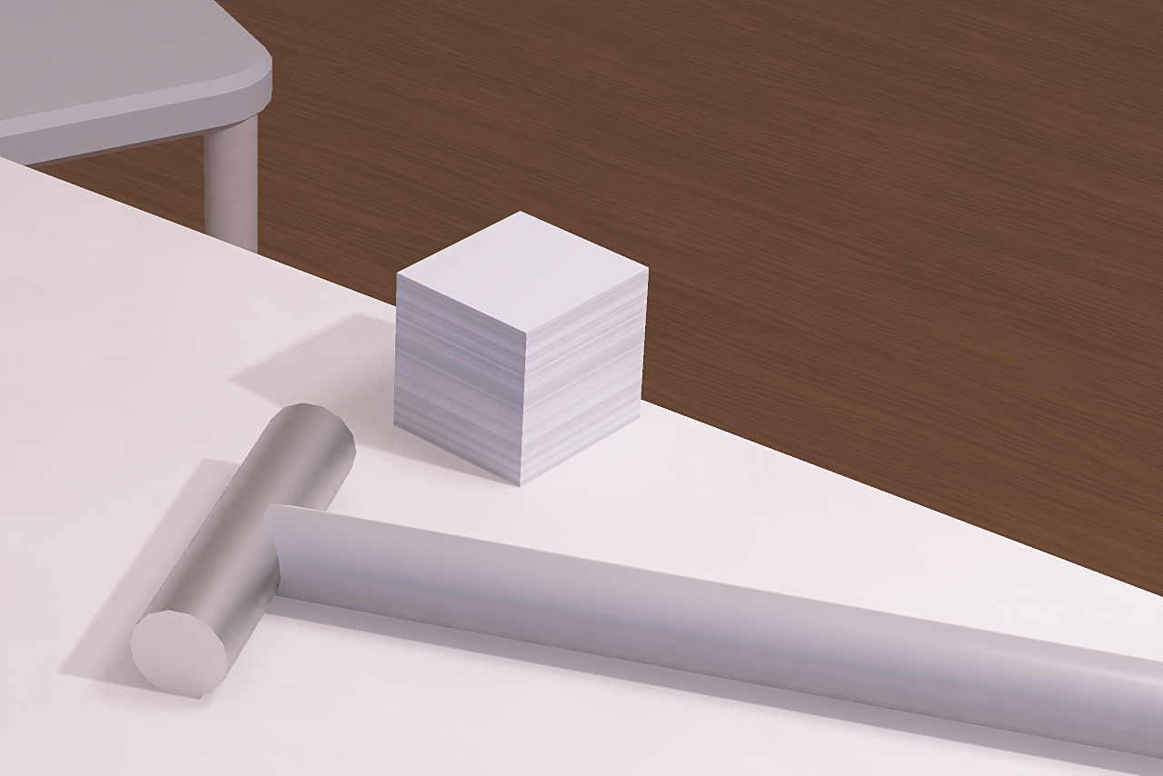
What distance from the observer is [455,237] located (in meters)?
2.652

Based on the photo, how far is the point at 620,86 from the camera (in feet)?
9.477

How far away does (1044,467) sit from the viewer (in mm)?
2406

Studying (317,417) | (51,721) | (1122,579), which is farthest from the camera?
(1122,579)

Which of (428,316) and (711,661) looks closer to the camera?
(711,661)

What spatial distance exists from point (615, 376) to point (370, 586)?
0.416 feet

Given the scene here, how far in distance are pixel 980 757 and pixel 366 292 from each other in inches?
66.24

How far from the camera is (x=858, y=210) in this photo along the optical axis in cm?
272.0

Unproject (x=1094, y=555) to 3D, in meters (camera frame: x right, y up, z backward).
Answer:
(0.335, -0.109, -2.314)

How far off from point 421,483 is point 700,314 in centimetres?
155.3

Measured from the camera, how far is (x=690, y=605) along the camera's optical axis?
3.058 ft

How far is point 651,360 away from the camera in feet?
8.227

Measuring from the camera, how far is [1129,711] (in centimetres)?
90.8

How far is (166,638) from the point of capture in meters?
0.919

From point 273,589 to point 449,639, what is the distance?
49 millimetres

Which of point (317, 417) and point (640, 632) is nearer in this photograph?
point (640, 632)

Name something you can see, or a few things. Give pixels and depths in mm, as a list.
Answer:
- block (519, 347): 1001 mm

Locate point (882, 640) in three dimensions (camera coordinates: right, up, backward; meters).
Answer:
(0.078, -0.066, -0.922)
